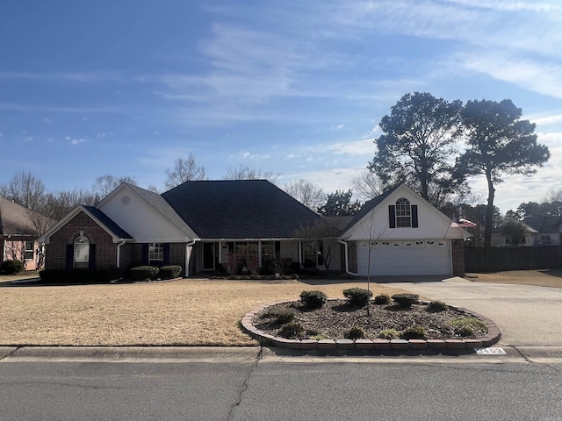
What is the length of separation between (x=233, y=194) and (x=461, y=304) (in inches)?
888

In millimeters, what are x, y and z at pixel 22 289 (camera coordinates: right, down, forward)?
(-10778, 3312, 17078)

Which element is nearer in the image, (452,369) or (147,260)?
(452,369)

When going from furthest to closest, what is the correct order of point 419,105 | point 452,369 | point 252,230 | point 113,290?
1. point 419,105
2. point 252,230
3. point 113,290
4. point 452,369

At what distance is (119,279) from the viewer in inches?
921

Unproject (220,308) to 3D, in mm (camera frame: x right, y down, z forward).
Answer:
(-1530, 2490, 10422)

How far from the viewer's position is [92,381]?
216 inches

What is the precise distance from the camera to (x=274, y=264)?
25.5 metres

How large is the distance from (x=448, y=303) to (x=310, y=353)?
6.72 m

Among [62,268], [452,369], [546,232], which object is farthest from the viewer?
[546,232]

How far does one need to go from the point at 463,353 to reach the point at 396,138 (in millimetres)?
36485

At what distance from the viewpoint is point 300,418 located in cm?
432

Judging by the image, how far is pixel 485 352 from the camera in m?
6.58

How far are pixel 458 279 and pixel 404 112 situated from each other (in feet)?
74.6

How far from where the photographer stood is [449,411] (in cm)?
445

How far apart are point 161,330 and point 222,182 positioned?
1020 inches

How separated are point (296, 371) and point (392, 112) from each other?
3956cm

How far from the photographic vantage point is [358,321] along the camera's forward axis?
831 centimetres

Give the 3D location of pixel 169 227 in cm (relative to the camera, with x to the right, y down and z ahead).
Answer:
(-691, 106, 2548)

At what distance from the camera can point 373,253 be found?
81.8ft

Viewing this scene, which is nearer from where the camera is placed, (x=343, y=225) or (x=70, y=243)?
(x=70, y=243)

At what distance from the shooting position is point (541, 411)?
14.4 feet

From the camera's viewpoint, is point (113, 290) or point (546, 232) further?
point (546, 232)
